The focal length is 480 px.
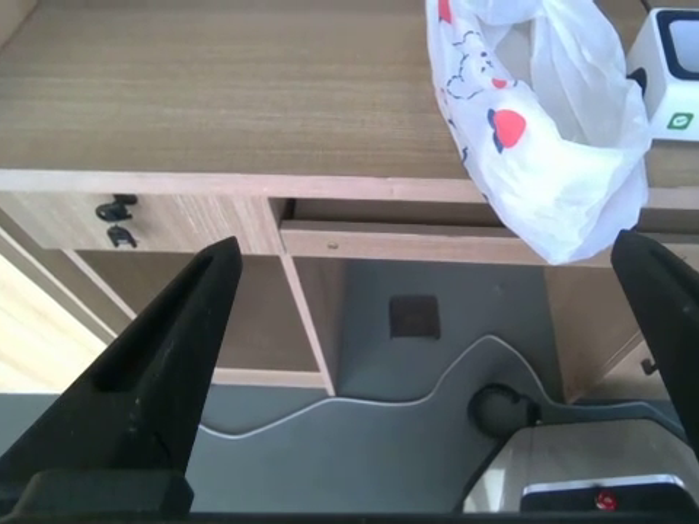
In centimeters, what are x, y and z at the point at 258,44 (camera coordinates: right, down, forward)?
(-10.0, -23.8, 53.9)

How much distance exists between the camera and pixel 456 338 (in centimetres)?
106.9

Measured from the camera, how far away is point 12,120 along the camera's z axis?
19.15 inches

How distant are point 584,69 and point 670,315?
43.4cm

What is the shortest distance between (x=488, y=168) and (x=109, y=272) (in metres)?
0.554

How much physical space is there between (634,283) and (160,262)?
0.799 meters

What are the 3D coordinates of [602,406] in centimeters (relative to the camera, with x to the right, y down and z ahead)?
(52.6, 30.3, 96.2)

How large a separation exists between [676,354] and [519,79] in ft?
1.476

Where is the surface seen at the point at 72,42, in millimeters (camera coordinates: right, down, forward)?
(-307, -243, 556)

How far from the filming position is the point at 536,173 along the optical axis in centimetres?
31.3

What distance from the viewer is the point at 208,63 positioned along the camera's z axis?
523mm

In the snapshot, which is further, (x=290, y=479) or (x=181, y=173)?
(x=290, y=479)

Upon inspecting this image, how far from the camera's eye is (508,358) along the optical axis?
103.3 cm

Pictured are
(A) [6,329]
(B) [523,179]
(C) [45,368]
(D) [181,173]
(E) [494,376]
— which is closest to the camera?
(B) [523,179]

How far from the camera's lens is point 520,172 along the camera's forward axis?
0.319 meters

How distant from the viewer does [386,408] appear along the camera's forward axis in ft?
3.257

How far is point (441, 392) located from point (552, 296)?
0.344 metres

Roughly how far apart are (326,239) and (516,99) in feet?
0.861

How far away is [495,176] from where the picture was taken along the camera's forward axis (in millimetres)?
338

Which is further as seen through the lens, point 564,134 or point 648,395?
point 648,395

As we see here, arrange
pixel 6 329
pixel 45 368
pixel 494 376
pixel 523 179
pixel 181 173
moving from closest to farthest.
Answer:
pixel 523 179 → pixel 181 173 → pixel 6 329 → pixel 45 368 → pixel 494 376

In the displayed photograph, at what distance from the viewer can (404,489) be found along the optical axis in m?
0.902

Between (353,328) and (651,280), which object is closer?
(651,280)
